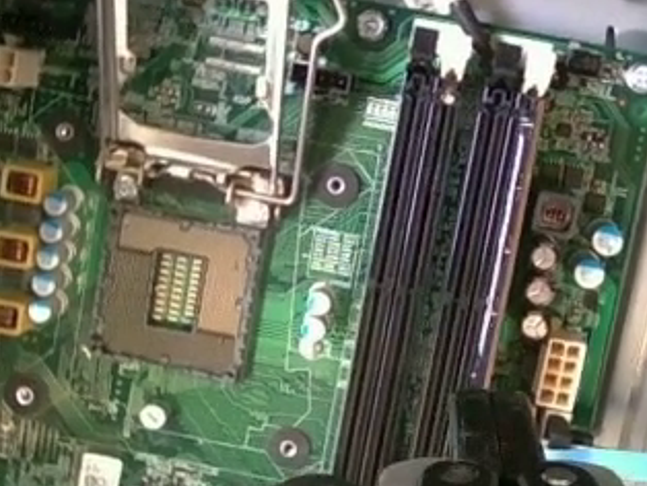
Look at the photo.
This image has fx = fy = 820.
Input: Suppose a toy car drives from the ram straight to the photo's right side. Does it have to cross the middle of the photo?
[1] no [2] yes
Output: 1
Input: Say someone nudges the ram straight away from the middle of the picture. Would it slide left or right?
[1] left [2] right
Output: 2
